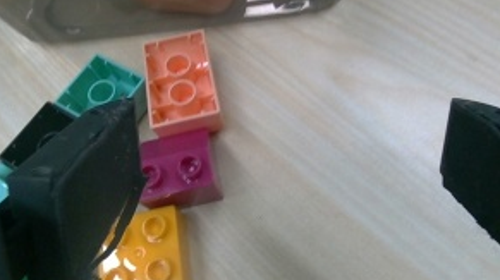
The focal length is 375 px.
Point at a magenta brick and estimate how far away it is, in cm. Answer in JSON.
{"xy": [181, 169], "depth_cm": 14.7}
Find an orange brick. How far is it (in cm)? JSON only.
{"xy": [181, 81], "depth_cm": 17.8}
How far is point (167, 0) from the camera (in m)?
0.207
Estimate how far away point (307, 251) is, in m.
0.160
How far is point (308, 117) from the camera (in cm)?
19.0
